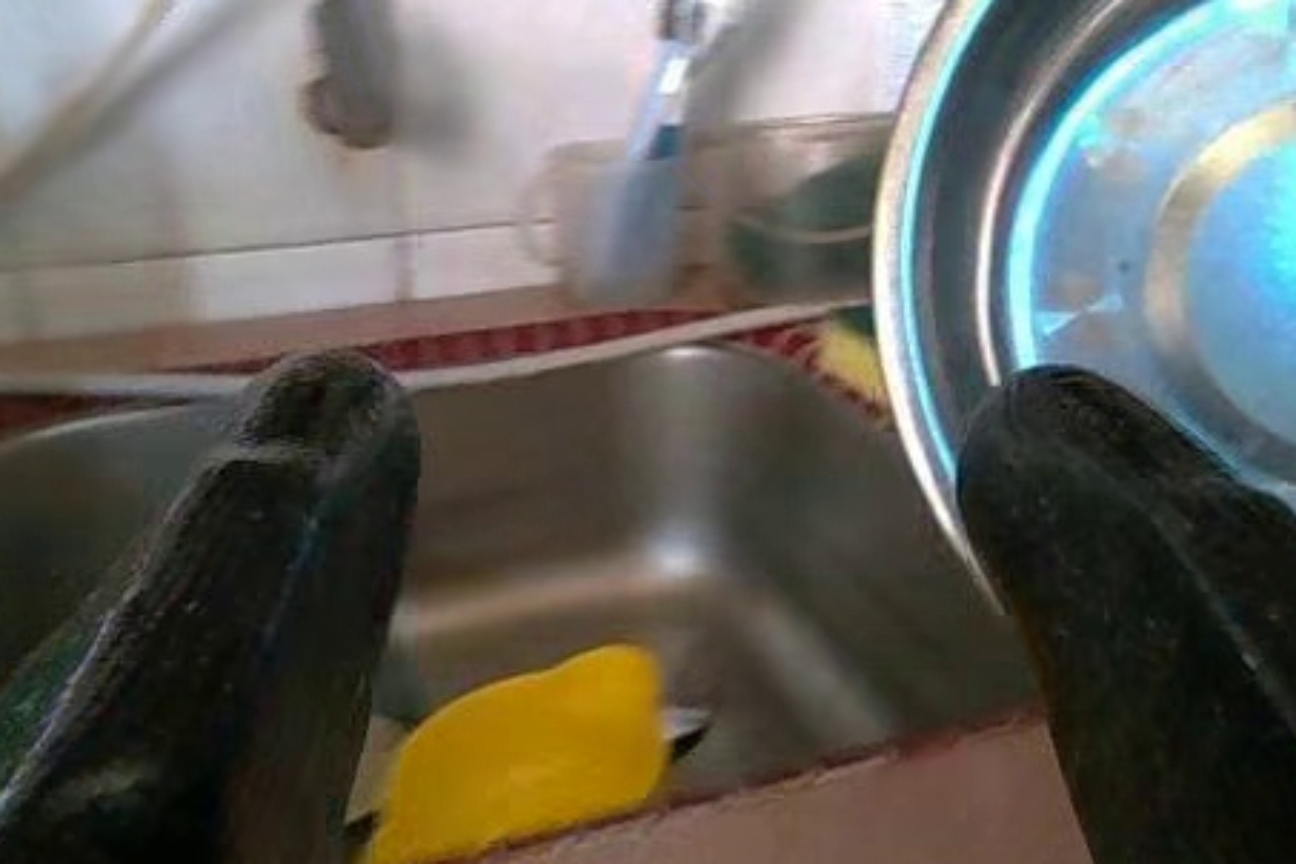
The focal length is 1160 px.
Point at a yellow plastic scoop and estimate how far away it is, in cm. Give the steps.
Position in the image: (559, 748)
Edge pixels: (389, 792), (662, 716)
Apparent size = √((662 - 389)² + (792 - 716)²) = 283 px
Actual size ≈ 10.7 cm
Depth = focal length · actual size / apparent size = 1160 · 10.7 / 283 = 43.9 cm
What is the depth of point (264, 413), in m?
0.087
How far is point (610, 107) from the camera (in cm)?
62.3
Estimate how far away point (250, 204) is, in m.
0.577
